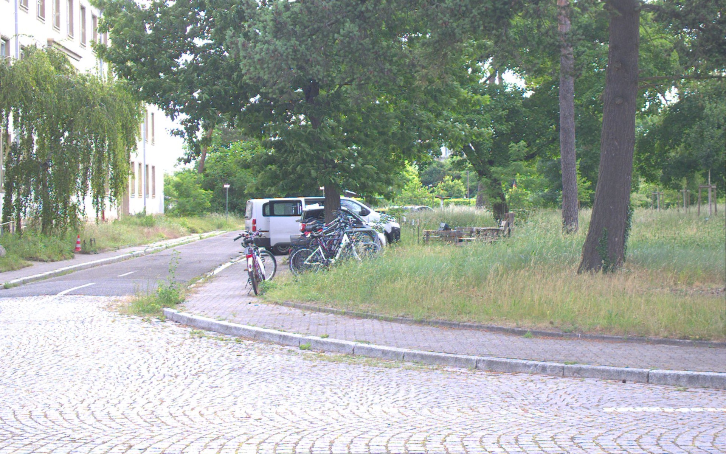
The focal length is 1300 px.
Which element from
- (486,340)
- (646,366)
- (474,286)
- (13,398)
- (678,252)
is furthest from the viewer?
(678,252)

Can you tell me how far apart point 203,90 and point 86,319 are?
15701mm

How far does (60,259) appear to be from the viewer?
36.6 m

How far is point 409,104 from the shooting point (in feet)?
120

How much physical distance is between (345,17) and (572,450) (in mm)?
9874

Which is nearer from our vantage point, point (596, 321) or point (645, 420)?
point (645, 420)

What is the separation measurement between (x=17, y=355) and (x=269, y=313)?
4917 millimetres

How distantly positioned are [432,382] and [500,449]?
3.52m

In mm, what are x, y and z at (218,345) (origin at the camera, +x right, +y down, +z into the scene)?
(-1590, 1365, 14489)

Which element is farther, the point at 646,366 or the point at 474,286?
the point at 474,286

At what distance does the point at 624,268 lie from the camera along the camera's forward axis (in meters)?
21.0

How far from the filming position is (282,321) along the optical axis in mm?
16558

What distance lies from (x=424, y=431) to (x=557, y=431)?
865 millimetres

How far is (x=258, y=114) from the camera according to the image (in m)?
34.4

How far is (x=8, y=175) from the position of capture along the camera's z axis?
150ft

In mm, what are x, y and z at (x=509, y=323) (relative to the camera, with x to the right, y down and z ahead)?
(1710, 1152, 14845)

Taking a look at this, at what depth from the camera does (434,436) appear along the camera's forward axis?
836 centimetres

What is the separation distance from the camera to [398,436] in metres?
8.33

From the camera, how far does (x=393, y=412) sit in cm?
934

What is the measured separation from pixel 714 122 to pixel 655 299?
44.0m

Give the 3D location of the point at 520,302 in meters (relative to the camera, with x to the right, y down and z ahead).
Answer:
(1.97, 0.98, 15.97)

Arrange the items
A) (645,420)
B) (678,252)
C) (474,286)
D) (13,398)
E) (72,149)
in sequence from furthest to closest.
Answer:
(72,149), (678,252), (474,286), (13,398), (645,420)

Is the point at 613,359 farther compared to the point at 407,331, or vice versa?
the point at 407,331
